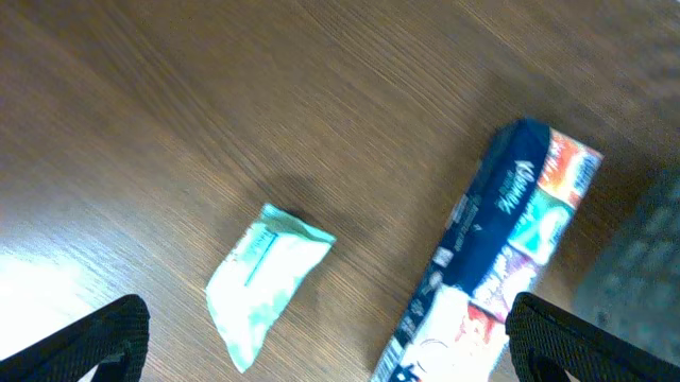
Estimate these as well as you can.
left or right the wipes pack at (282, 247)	Left
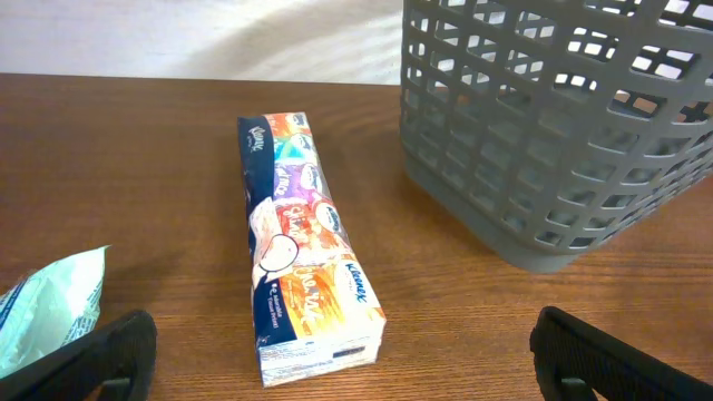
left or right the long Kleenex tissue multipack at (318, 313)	Left
